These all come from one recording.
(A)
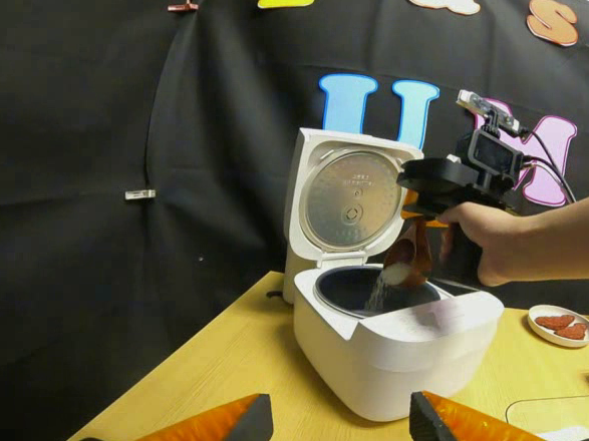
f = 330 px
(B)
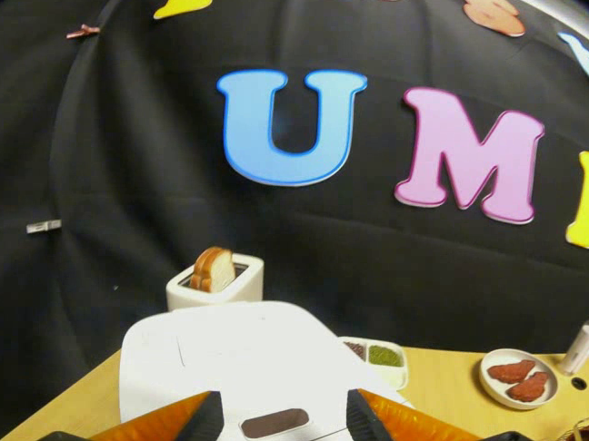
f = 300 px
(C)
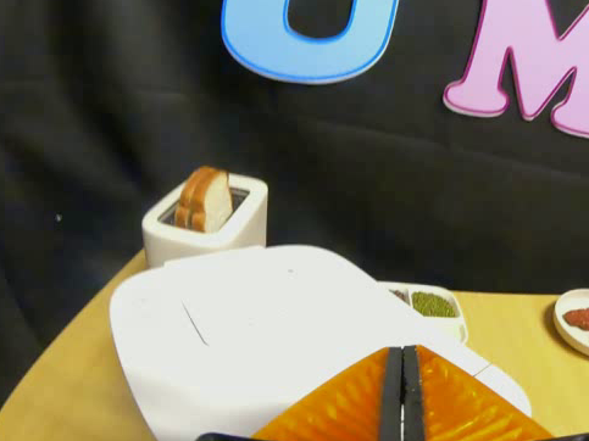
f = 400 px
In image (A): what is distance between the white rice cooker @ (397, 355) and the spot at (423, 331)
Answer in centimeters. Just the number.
4.4
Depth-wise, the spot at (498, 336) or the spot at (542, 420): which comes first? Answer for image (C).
spot at (542, 420)
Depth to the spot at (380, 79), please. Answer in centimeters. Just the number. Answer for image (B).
54.6
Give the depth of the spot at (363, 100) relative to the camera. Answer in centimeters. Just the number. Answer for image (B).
56.0
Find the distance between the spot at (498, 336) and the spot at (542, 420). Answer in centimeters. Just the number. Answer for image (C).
19.3
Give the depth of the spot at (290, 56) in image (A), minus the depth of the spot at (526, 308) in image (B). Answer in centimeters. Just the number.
27.0
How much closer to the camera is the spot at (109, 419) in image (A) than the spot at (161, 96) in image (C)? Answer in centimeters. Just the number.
30.7
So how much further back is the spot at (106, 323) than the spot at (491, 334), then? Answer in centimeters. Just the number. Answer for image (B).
12.8
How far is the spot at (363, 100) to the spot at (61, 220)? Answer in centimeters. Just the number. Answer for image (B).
85.6
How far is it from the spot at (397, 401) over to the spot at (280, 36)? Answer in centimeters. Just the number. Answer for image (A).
103.1
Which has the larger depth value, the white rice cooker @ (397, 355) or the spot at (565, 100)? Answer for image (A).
spot at (565, 100)
